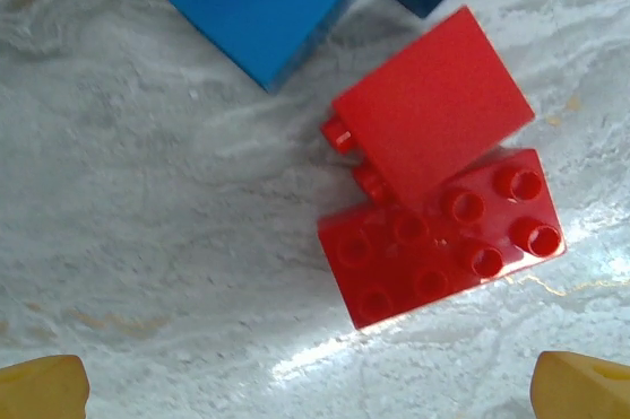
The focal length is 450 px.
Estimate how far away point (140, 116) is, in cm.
13.6
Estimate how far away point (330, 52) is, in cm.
13.3
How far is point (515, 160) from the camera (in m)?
0.119
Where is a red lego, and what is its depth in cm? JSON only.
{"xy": [488, 224], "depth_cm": 12.0}
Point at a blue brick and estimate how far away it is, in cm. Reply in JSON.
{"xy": [264, 0], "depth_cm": 10.1}
